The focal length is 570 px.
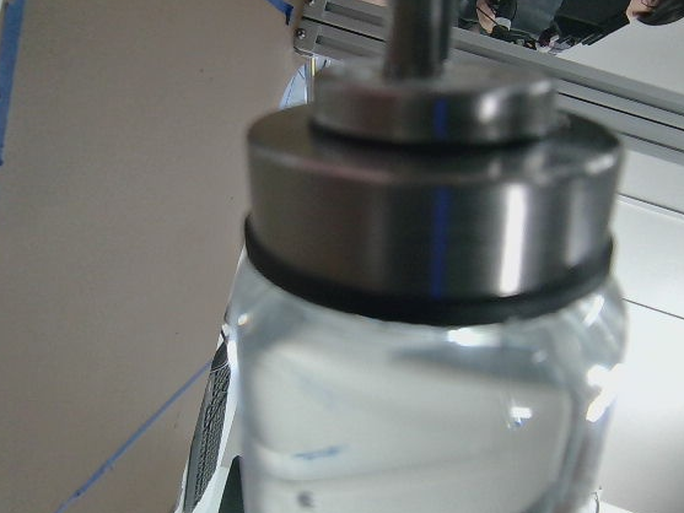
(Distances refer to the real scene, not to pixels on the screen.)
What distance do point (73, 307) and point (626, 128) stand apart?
0.50 m

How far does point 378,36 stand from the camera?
54.8 cm

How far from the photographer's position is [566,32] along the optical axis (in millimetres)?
1160

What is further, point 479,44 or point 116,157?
point 479,44

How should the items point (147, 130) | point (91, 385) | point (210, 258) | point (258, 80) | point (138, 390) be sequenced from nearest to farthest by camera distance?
point (147, 130) → point (91, 385) → point (138, 390) → point (258, 80) → point (210, 258)

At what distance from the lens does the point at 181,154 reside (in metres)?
0.41

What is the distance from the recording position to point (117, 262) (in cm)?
37.2

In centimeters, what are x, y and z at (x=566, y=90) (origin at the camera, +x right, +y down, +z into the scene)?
(21.3, -15.8, 53.3)

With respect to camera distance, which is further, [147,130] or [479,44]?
[479,44]

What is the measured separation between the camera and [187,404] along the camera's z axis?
2.125ft

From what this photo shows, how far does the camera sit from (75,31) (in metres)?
0.26

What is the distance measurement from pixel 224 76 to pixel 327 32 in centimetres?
16.1

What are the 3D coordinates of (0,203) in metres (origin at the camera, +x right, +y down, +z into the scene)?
(-0.150, -0.023, 0.249)

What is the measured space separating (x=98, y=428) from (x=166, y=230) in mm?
159

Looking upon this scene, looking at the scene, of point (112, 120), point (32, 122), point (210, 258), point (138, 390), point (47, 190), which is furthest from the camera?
point (210, 258)

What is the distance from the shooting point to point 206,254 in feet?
1.77

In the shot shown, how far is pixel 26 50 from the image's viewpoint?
9.18 inches

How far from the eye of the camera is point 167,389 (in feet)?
1.83

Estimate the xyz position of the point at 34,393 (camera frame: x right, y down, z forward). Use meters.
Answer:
(-0.176, 0.079, 0.328)

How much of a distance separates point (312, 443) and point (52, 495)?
9.23 inches

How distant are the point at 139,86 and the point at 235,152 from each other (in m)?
0.20

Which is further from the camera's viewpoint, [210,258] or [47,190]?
[210,258]

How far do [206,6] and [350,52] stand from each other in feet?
0.70
